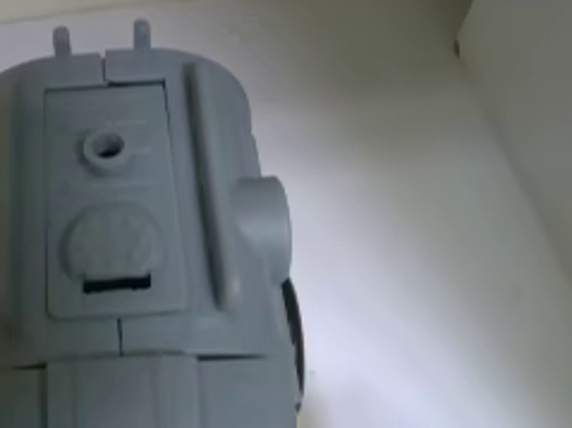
the grey-and-yellow toy truck at (123, 412) z distance from camera: 9 cm
distance camera to the spot at (89, 245): 9 cm
closest between the spot at (487, 245) and the spot at (168, 106): The spot at (168, 106)
depth reading for the spot at (501, 10): 20 cm
the spot at (106, 402) distance to camera: 9 cm
depth reading for the spot at (283, 118): 20 cm
camera depth of the spot at (561, 245): 19 cm
the spot at (501, 10) to the spot at (168, 106) dist: 12 cm
